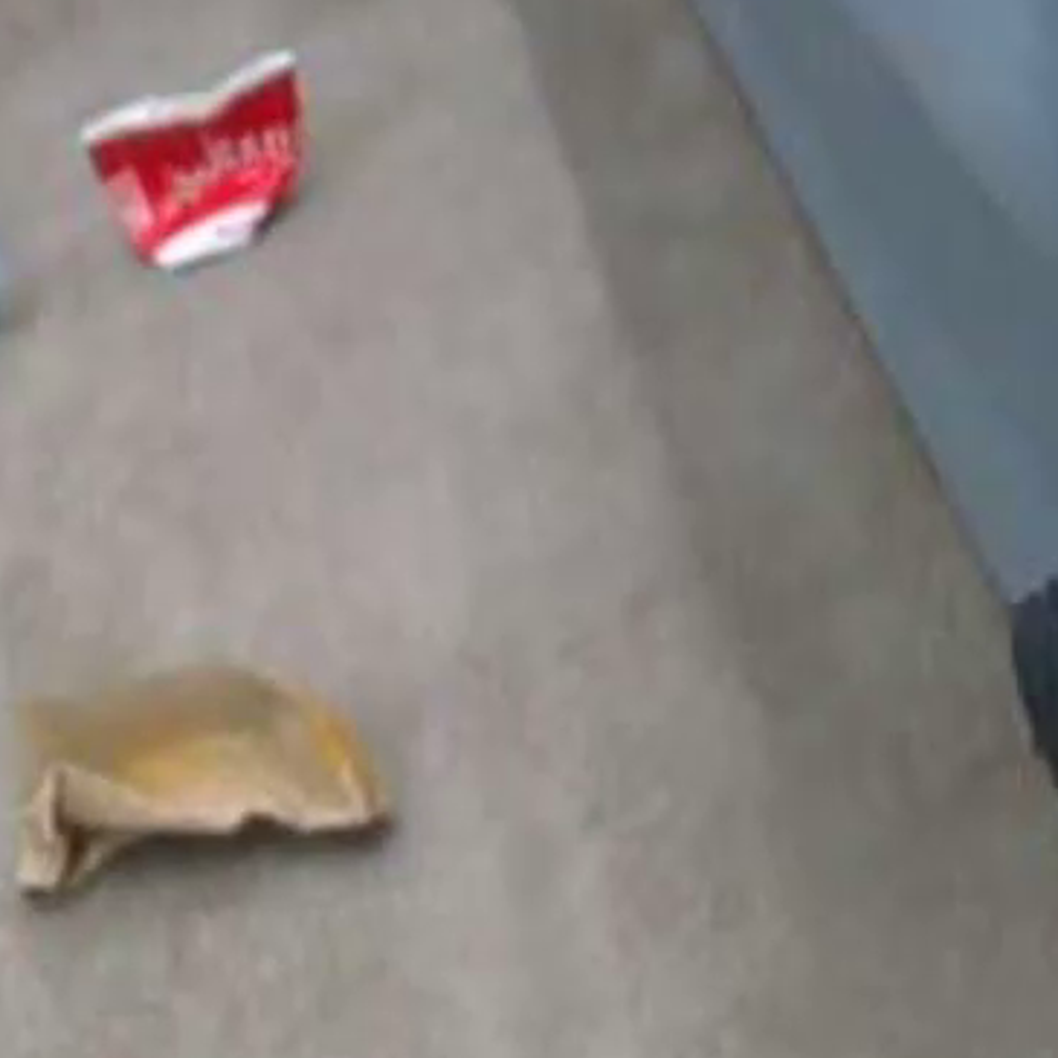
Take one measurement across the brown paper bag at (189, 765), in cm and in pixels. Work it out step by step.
Real size ~ 15.5 cm
Opposite edges: (31, 798), (352, 733)
Size in pixels = sqrt((352 - 31)**2 + (798 - 733)**2) = 328 px
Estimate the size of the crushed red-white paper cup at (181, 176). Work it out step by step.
Real size ~ 15.0 cm
Opposite edges: (112, 201), (303, 135)
Size in pixels = sqrt((303 - 112)**2 + (201 - 135)**2) = 202 px
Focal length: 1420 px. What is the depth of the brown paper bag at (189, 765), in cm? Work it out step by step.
Depth = focal length * real size / size in pixels = 1420 * 15.5 / 328 = 67.1 cm
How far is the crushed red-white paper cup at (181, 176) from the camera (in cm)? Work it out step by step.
Depth = focal length * real size / size in pixels = 1420 * 15.0 / 202 = 105.4 cm
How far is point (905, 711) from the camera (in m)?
0.624
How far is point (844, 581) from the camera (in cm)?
68.1
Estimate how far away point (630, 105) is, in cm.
100.9
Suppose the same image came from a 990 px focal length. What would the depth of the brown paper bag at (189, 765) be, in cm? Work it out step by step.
Depth = focal length * real size / size in pixels = 990 * 15.5 / 328 = 46.8 cm
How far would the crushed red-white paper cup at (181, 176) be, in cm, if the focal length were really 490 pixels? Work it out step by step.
Depth = focal length * real size / size in pixels = 490 * 15.0 / 202 = 36.4 cm
